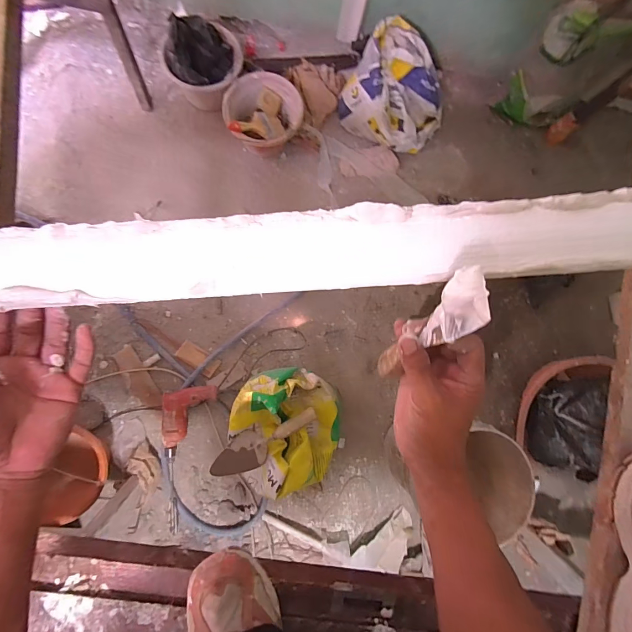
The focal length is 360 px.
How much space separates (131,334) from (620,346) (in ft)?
4.135

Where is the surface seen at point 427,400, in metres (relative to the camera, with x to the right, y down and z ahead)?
(0.101, 0.077, 0.331)

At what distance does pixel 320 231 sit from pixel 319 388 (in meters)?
0.704

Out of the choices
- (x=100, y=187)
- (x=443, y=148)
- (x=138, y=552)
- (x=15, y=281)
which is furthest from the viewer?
(x=443, y=148)

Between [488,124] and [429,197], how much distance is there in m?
0.469

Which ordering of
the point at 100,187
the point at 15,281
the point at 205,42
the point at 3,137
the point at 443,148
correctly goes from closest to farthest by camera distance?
the point at 15,281 → the point at 3,137 → the point at 205,42 → the point at 100,187 → the point at 443,148

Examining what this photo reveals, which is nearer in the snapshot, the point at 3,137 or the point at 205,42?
the point at 3,137

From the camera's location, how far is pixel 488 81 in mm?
1423

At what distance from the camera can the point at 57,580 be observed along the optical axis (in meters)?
0.458

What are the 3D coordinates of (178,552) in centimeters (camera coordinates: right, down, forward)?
(-19.2, 32.9, 50.8)

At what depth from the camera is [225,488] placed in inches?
46.65

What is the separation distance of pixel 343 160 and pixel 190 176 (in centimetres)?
55.7

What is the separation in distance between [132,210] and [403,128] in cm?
97.1

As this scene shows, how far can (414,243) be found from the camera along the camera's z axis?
1.051 ft

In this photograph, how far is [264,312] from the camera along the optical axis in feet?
4.127

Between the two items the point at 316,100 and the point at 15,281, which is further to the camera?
the point at 316,100

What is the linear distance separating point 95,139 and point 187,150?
12.23 inches

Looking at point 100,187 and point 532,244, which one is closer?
point 532,244

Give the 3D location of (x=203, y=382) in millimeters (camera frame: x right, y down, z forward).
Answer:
(-368, 219, 1196)

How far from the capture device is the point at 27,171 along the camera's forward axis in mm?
1216

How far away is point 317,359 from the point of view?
4.170 feet

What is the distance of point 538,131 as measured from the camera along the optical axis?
139.0cm

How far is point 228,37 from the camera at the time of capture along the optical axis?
1185 mm
